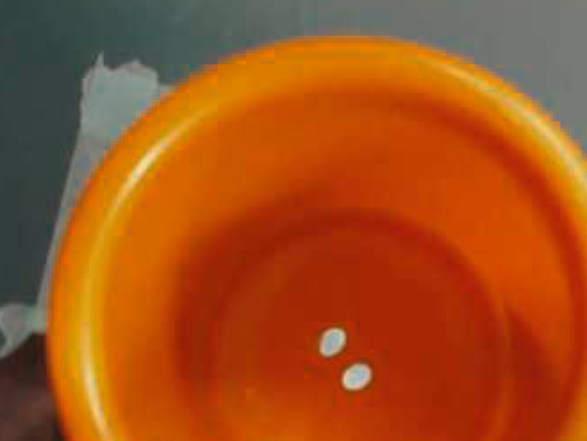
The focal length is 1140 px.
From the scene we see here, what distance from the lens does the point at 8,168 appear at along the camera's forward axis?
0.696ft

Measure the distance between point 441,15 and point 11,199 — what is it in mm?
88

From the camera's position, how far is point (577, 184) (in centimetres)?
11.1

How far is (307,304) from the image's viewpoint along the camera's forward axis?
15.3cm

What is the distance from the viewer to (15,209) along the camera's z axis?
212 mm

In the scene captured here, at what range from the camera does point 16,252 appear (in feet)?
0.693

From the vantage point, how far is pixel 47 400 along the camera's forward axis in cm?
10.4

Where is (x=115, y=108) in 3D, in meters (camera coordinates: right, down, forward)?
(-0.033, -0.021, 0.214)

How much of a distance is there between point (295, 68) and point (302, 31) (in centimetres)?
10.8

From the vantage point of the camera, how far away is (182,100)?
0.368 ft

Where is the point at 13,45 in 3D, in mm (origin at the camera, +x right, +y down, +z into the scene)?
(-52, -32, 214)

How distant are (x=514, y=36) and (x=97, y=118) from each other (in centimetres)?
8.1

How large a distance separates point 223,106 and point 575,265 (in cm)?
3.8

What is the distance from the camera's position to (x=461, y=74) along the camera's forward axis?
11.2 cm

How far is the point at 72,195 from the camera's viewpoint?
21.3 cm

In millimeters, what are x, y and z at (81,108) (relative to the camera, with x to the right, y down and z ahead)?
(-39, -21, 214)
